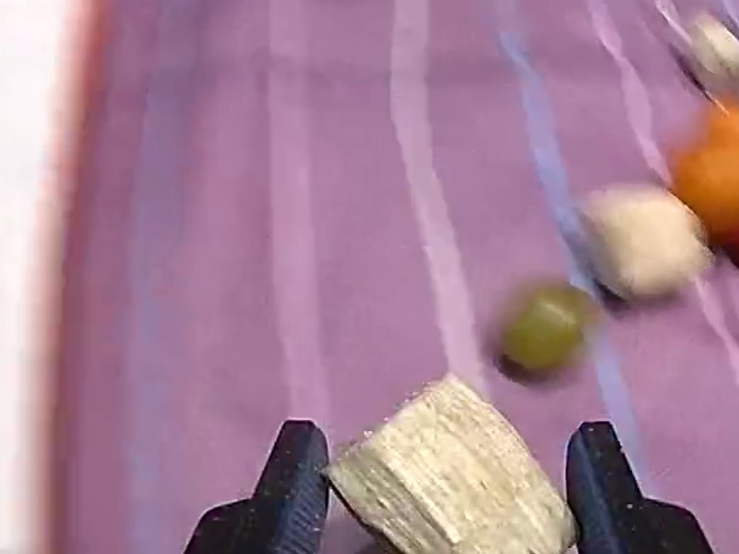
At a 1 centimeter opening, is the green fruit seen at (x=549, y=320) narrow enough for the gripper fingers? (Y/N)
N

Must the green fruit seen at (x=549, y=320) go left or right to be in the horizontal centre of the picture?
left

